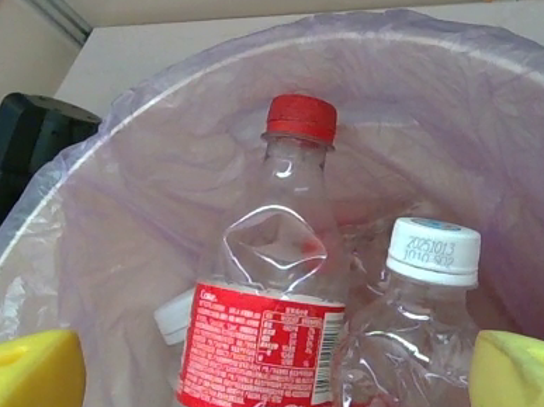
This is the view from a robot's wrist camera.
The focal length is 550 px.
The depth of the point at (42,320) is 10 inches.
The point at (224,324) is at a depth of 8 inches.
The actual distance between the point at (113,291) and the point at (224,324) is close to 3 inches.
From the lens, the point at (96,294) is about 10 inches away.
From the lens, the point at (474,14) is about 22 inches away.
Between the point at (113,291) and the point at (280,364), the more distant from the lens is the point at (113,291).
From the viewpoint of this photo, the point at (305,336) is 8 inches away.
